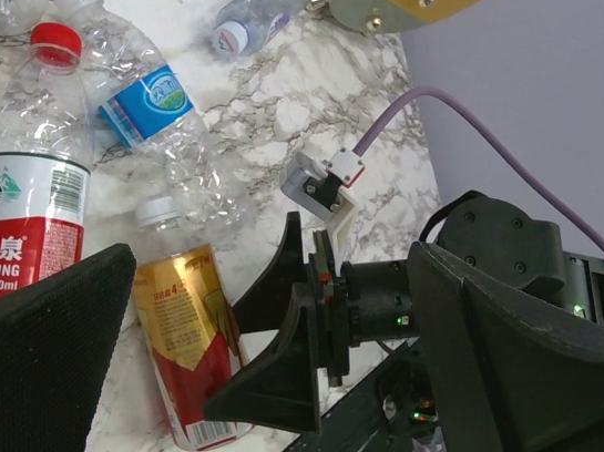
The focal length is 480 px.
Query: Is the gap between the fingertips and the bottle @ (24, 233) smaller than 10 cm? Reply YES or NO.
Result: NO.
